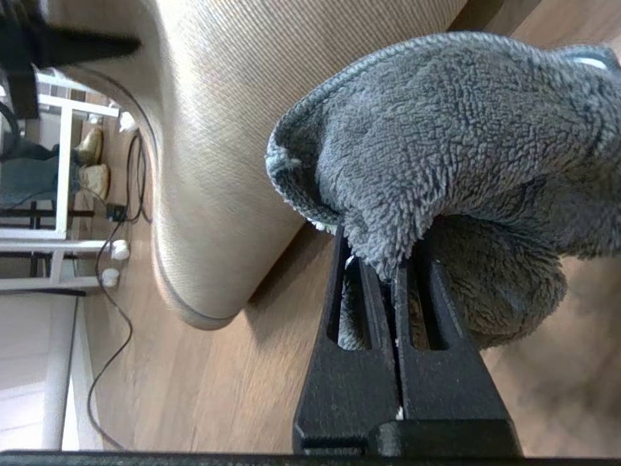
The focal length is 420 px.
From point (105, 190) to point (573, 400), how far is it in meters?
1.64

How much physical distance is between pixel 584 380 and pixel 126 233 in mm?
1290

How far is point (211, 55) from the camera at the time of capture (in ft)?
0.84

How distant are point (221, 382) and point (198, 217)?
0.37 meters

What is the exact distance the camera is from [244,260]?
15.33 inches

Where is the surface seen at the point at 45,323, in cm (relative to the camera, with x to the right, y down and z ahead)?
(-134.0, 46.2, 222.1)

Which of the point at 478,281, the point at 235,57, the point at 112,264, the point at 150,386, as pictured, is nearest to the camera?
the point at 478,281

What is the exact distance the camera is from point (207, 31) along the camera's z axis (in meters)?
0.25

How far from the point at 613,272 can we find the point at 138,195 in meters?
1.23

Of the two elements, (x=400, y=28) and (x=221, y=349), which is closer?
(x=400, y=28)

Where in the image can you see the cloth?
[460, 149]

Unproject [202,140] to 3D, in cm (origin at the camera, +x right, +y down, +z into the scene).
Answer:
(-7.6, -6.5, 30.0)

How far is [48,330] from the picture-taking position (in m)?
2.23

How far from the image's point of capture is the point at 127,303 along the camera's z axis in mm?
1236

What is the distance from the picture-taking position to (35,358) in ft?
7.26

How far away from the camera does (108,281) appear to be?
1349 mm

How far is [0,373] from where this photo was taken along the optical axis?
7.096 ft

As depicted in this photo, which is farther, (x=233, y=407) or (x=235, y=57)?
(x=233, y=407)
